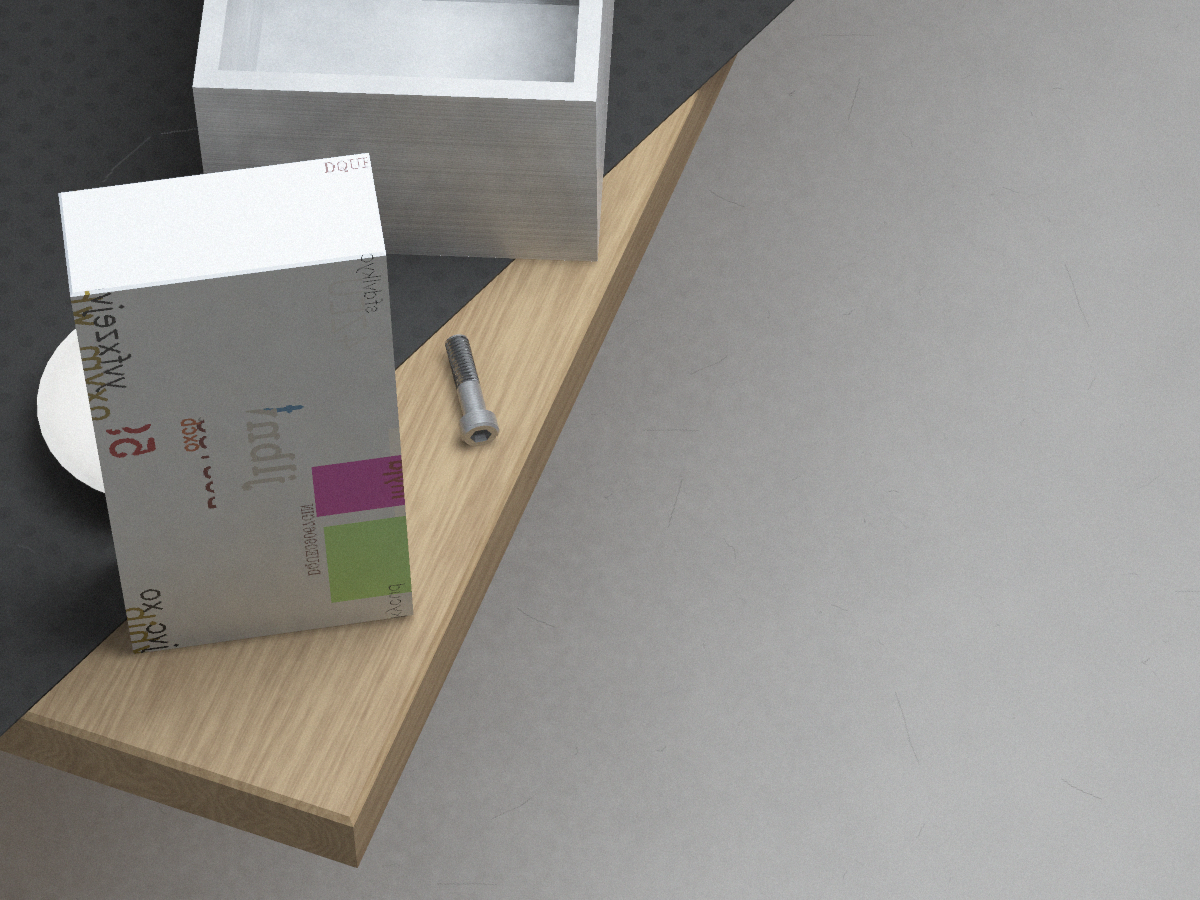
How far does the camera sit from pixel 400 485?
4.164 feet

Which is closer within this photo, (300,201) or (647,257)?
(300,201)

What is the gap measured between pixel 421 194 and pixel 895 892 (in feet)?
2.25

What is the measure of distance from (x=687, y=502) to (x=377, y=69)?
0.68 metres

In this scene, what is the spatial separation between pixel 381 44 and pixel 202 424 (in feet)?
0.88

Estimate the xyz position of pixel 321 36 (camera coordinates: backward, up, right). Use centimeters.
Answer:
(-146.0, 14.1, -9.5)

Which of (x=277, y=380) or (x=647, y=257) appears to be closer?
(x=277, y=380)

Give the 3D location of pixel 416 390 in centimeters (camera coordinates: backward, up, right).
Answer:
(-137.9, 1.9, -5.9)

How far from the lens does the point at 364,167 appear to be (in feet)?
3.92

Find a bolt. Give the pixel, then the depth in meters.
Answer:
(470, 394), 1.365 meters

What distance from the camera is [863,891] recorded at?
1.98 metres

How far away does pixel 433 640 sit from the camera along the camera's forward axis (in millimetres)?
1324

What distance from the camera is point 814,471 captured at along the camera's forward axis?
6.930 feet

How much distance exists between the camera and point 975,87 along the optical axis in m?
2.25

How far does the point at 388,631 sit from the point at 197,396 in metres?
0.14

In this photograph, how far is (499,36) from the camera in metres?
1.46

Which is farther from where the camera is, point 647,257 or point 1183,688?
point 647,257

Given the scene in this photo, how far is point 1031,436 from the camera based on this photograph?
6.967ft
